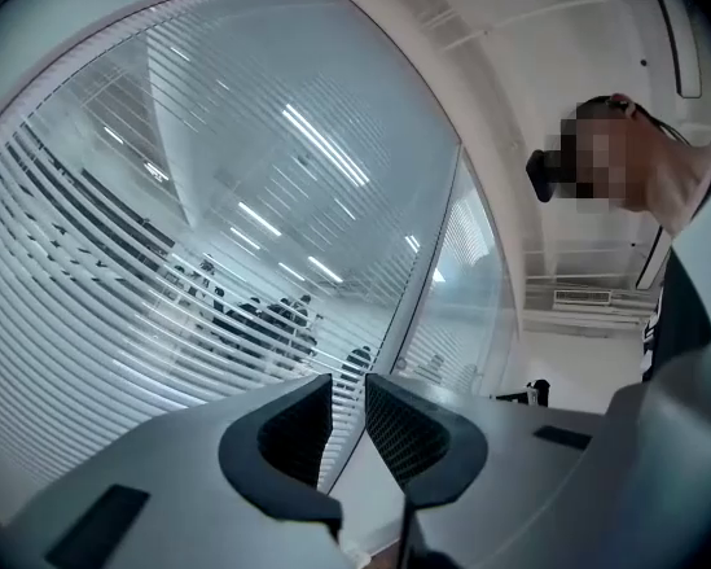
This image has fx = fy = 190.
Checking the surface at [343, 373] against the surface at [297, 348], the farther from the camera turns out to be the surface at [343, 373].
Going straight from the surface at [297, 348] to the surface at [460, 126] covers 1.35 metres.
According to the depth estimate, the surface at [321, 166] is 0.37 metres from the camera.
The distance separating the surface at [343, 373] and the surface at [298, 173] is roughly 0.44 metres.
